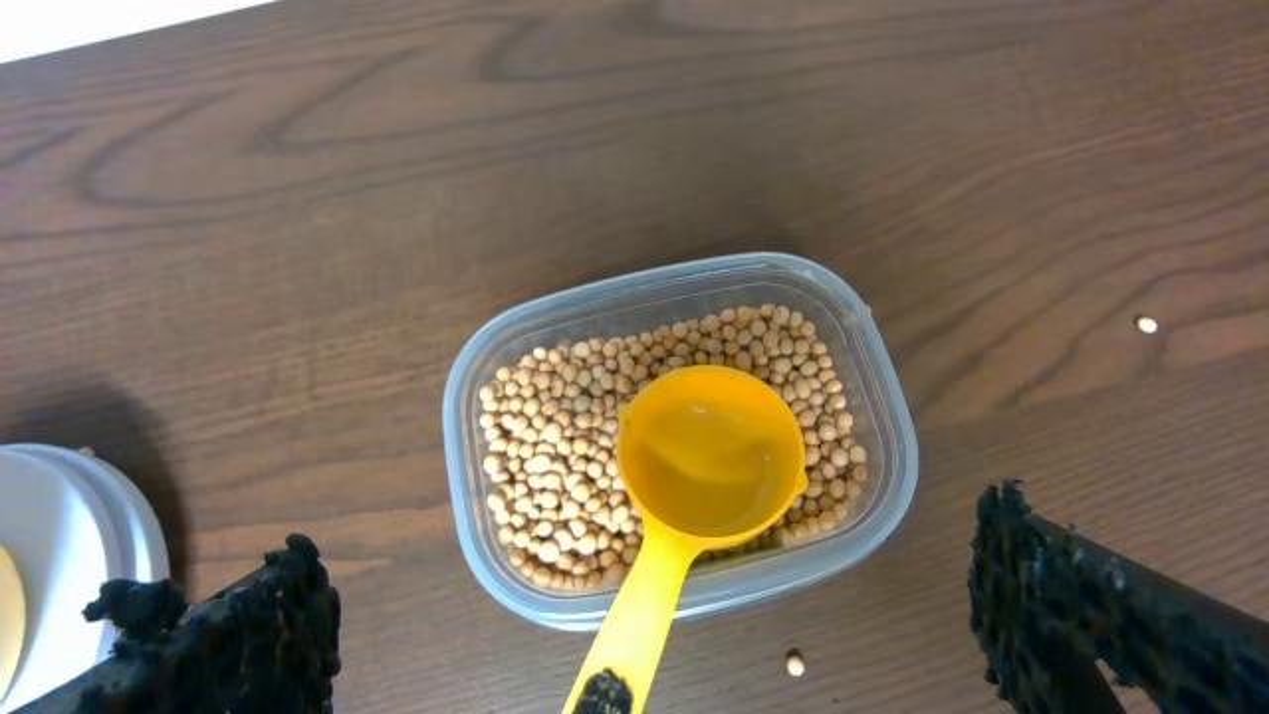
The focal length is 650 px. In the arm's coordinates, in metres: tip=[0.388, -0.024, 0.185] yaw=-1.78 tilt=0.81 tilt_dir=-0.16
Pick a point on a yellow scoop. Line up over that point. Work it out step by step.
Yellow scoop: pixel (710, 453)
Where the gripper would land: (645, 602)
Gap right in the image ≈ 0.023 m
Gap up in the image ≈ 0.052 m
Image right, in the arm's axes = (cos(yaw), sin(yaw)) = (cos(-1.78), sin(-1.78)) = (-0.208, -0.978)
Image up, in the arm's axes = (-sin(yaw), cos(yaw)) = (0.978, -0.208)
Move = gap right × image right + gap up × image up = 0.023 × (-0.208, -0.978) + 0.052 × (0.978, -0.208) = (0.046, -0.033) m
Goal = tip + move = (0.388, -0.024) + (0.046, -0.033) = (0.434, -0.057) m
Distance to move = √(0.046² + (-0.033)²) = 0.057 m
Lined up to begin with (within 0.02 m)? 0.057 ≥ 0.02, so no
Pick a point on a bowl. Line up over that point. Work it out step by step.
Bowl: pixel (631, 304)
Where the gripper would land: (645, 602)
Gap right in the image ≈ -0.006 m
Gap up in the image ≈ 0.107 m
Image right, in the arm's axes = (cos(yaw), sin(yaw)) = (cos(-1.78), sin(-1.78)) = (-0.208, -0.978)
Image up, in the arm's axes = (-sin(yaw), cos(yaw)) = (0.978, -0.208)
Move = gap right × image right + gap up × image up = -0.006 × (-0.208, -0.978) + 0.107 × (0.978, -0.208) = (0.106, -0.016) m
Goal = tip + move = (0.388, -0.024) + (0.106, -0.016) = (0.494, -0.040) m
Distance to move = √(0.106² + (-0.016)²) = 0.107 m
Lined up to begin with (within 0.02 m)? 0.107 ≥ 0.02, so no
